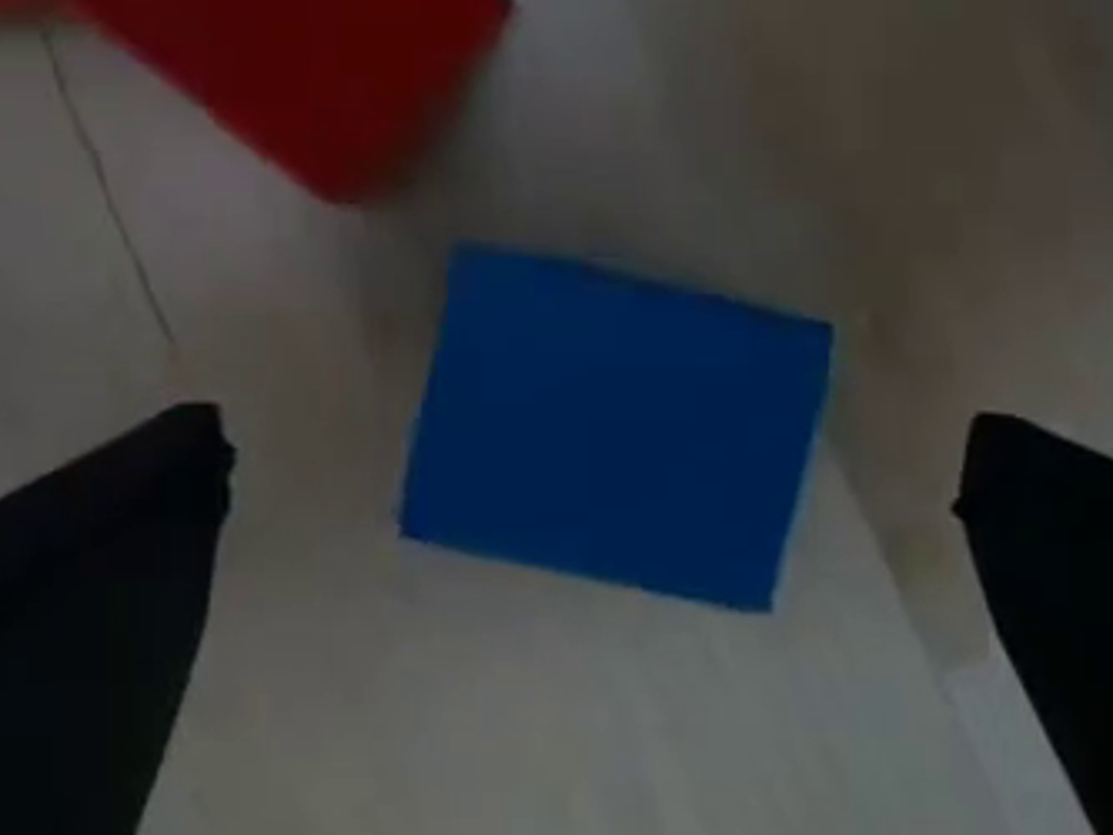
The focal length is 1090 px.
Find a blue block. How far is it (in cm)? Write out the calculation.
Location: (616, 429)
Edge pixels: (429, 387), (808, 470)
Span in the image = sqrt((808 - 429)^2 + (470 - 387)^2) = 388 px
Physical span ≈ 3.8 cm
Distance = focal length * physical span / span in the image = 1090 * 3.8 / 388 = 10.7 cm
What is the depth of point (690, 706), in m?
0.131
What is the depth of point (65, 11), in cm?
12.3
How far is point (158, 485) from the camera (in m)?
0.087
